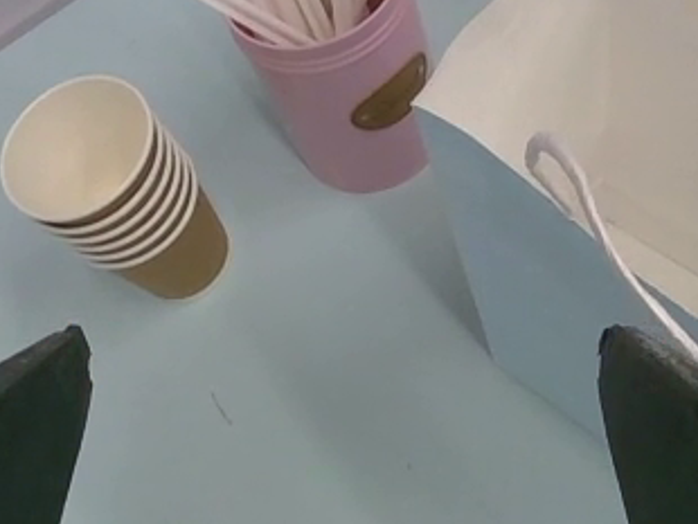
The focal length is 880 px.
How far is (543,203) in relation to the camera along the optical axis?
0.873ft

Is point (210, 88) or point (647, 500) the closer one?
point (647, 500)

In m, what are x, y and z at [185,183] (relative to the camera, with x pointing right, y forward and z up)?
(-0.092, 0.496, 0.045)

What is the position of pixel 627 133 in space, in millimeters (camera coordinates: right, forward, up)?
(133, 420, 62)

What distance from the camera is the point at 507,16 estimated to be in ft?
0.97

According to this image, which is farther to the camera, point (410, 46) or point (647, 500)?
point (410, 46)

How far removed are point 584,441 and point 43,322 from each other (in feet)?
1.19

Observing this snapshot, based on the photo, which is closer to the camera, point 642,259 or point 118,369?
point 642,259

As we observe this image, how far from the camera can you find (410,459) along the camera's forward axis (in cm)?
50.2

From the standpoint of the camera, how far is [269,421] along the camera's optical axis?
53.2cm

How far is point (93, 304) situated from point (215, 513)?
0.17 m

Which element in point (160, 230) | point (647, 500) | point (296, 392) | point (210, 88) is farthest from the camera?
point (210, 88)

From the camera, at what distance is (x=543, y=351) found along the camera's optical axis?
417mm

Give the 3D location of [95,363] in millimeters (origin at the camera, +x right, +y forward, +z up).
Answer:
(-166, 579, -66)

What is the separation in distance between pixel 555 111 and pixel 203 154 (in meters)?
0.33

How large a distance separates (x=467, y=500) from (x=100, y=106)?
0.30 meters

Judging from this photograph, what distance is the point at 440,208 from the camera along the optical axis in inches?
22.17

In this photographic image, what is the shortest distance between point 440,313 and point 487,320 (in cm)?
9.3

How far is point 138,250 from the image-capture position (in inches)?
19.41

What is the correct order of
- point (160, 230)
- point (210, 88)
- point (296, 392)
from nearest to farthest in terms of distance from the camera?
point (160, 230)
point (296, 392)
point (210, 88)

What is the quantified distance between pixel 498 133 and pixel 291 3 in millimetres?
232

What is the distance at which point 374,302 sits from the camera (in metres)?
0.55

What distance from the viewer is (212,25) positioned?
26.63 inches
